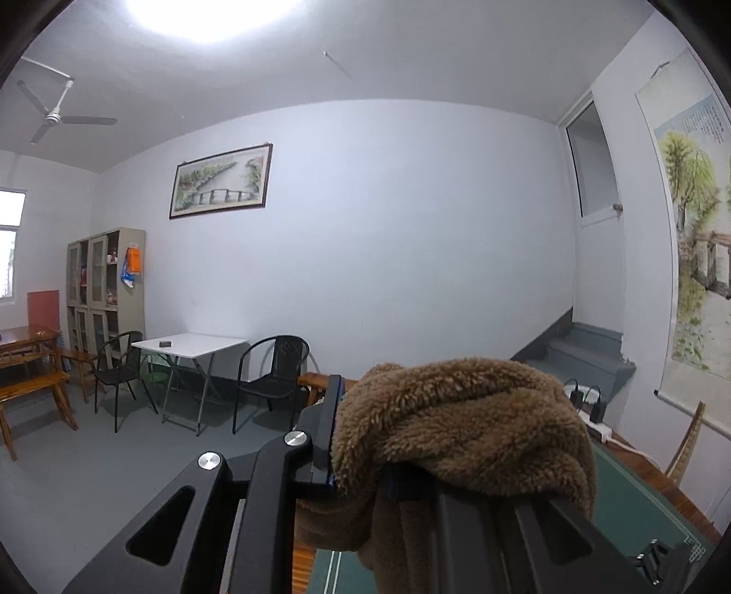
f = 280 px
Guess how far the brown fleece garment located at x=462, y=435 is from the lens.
0.06 metres
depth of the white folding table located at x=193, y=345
1.90 metres
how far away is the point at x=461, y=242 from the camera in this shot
2.15 metres
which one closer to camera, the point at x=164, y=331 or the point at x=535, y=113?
the point at x=535, y=113
